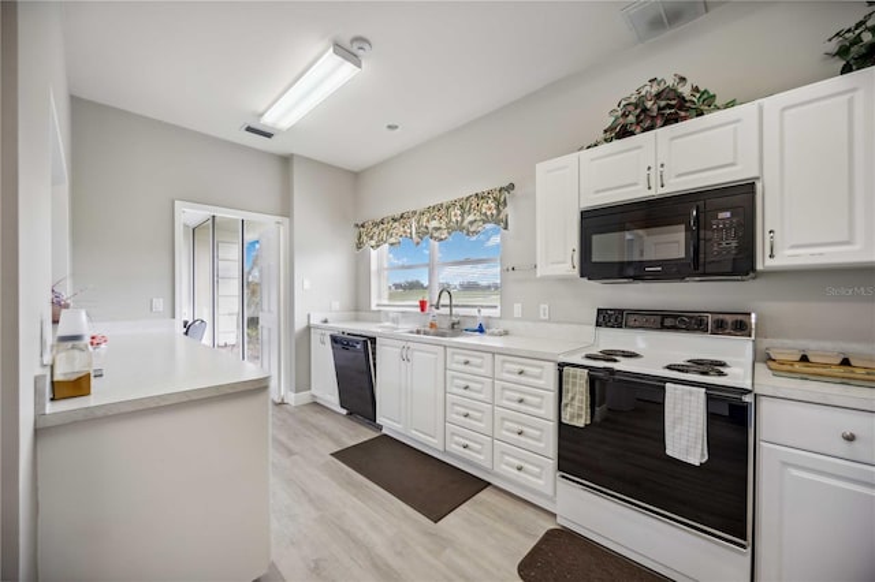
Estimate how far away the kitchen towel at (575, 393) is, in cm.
183.3
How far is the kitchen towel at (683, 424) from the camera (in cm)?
147.7
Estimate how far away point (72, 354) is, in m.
1.148
